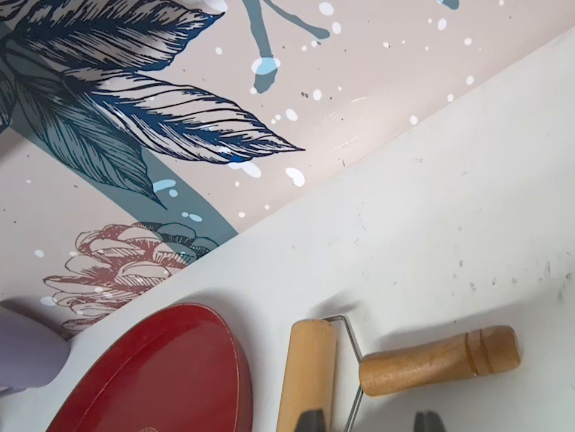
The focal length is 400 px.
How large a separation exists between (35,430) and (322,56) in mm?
570

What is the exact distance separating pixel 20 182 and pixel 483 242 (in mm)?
518

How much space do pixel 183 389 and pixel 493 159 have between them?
1.272 ft

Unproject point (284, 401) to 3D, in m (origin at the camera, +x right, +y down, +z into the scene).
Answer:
(0.001, 0.133, 0.326)

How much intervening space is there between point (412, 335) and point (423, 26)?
0.305 metres

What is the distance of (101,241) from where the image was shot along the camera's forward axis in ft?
1.980

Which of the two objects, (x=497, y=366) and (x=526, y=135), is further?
(x=526, y=135)

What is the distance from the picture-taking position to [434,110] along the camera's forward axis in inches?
18.15

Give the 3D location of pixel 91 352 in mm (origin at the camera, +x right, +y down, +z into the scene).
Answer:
(-255, 172, 645)

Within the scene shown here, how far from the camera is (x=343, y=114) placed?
0.480 m

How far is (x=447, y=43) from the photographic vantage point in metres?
0.421

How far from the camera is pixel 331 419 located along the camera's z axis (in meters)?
0.331

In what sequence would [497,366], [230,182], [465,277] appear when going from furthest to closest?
[230,182] > [465,277] > [497,366]

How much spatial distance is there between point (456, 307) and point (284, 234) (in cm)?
24.8

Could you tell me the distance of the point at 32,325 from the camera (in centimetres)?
65.1

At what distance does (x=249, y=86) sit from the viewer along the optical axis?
470 mm

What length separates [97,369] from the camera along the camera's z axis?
0.555m

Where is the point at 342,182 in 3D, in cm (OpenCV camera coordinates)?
(7.0, -3.9, 49.1)

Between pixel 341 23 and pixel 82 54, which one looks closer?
pixel 341 23

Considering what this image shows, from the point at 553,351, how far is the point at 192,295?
0.430 meters

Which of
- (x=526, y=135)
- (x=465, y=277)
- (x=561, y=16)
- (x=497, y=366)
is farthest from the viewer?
(x=561, y=16)

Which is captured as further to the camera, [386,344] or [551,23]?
[551,23]

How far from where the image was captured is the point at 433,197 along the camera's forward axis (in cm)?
38.2
